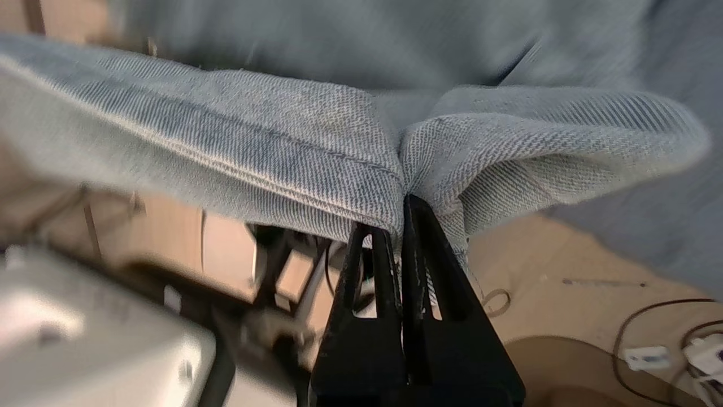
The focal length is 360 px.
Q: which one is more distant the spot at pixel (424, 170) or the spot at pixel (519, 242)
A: Between the spot at pixel (424, 170) and the spot at pixel (519, 242), the object deeper in the scene is the spot at pixel (519, 242).
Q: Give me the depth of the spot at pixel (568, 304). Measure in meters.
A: In camera coordinates, the spot at pixel (568, 304) has a depth of 0.948 metres.
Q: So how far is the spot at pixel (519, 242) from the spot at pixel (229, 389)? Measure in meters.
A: distance from the spot at pixel (519, 242) to the spot at pixel (229, 389) is roughly 0.841 metres
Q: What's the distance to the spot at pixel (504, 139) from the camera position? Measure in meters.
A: In this image, the depth of the spot at pixel (504, 139) is roughly 0.119 metres.
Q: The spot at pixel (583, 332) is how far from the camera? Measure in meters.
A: Measured from the camera, the spot at pixel (583, 332) is 0.950 metres away.
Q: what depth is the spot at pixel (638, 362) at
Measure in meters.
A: Relative to the camera, the spot at pixel (638, 362) sits at a depth of 0.921 metres.
